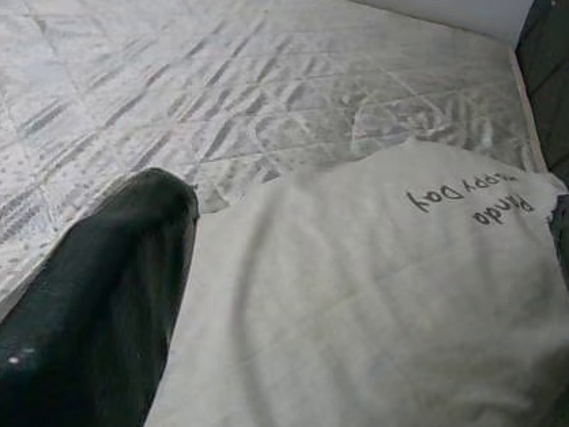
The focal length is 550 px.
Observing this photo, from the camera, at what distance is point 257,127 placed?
0.821 metres

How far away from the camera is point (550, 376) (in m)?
0.403

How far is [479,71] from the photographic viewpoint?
110.8 centimetres

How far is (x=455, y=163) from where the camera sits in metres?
0.547

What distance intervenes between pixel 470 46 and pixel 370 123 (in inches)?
18.73

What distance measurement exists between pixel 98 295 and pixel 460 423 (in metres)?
0.335

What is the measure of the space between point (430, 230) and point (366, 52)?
0.740 metres

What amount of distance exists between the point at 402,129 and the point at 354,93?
0.401 feet

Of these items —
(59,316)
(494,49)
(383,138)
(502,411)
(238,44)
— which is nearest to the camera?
(59,316)

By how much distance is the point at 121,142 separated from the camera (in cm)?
73.8

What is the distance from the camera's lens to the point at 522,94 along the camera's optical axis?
1.048m

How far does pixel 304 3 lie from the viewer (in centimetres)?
123.7

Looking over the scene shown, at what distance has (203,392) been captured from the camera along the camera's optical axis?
0.321 meters

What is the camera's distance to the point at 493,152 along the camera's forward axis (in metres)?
0.871

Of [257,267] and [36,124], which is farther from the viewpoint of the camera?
[36,124]

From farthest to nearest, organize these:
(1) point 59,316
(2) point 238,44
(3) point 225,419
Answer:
(2) point 238,44, (3) point 225,419, (1) point 59,316

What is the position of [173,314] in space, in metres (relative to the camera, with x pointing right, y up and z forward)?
(-0.018, -0.017, 0.095)

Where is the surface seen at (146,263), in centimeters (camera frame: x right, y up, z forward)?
(-1.8, -0.7, 7.7)

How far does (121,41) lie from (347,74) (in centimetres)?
39.7

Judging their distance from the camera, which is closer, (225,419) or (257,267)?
(225,419)

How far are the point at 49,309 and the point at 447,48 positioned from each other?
1228 mm

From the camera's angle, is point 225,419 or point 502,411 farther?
point 502,411

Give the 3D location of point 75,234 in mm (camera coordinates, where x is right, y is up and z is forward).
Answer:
(-27, -3, 75)
